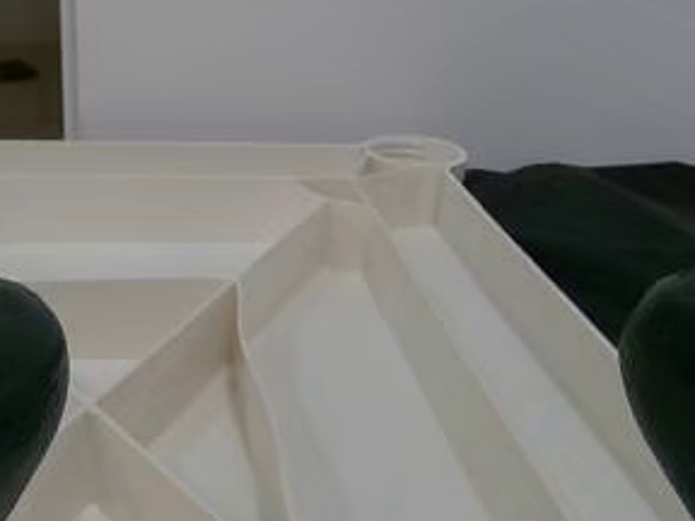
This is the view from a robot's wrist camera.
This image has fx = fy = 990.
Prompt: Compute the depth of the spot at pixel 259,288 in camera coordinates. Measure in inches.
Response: That's 14.8 in.

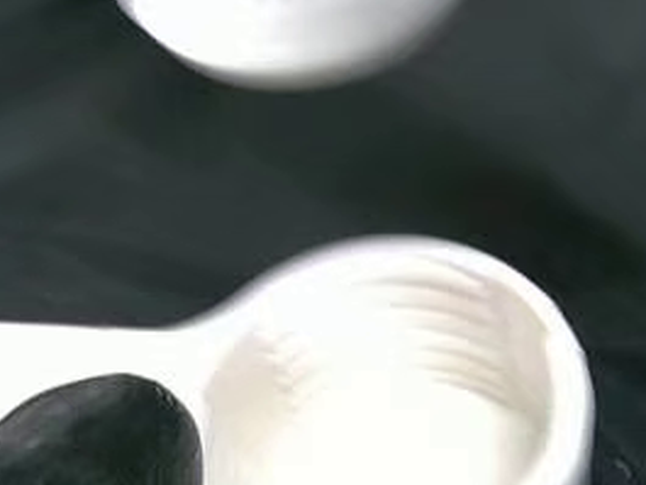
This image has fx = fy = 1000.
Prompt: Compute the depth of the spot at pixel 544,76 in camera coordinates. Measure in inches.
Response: That's 8.5 in.

